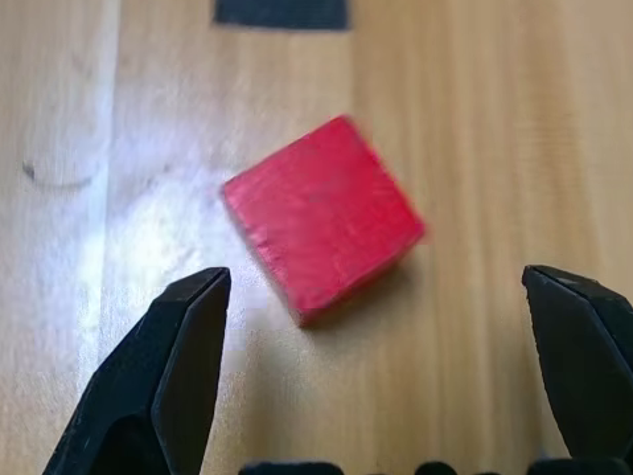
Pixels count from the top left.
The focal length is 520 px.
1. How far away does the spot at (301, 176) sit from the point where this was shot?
The camera is 13.0 cm from the spot at (301, 176).
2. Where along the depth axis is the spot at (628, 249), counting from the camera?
About 17.4 cm.
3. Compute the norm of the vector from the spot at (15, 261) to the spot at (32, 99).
approx 5.4 cm
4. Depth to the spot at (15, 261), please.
About 15.9 cm from the camera.
